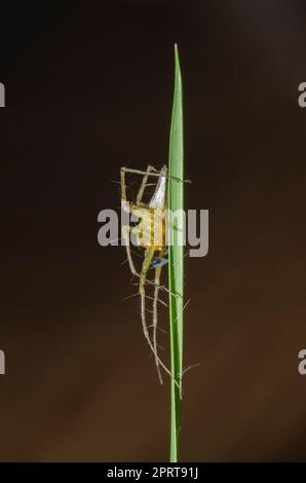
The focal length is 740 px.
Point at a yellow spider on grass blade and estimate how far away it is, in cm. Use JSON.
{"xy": [148, 242], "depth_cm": 7.1}
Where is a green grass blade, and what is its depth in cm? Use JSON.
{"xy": [175, 258], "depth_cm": 5.6}
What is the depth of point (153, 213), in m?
0.069
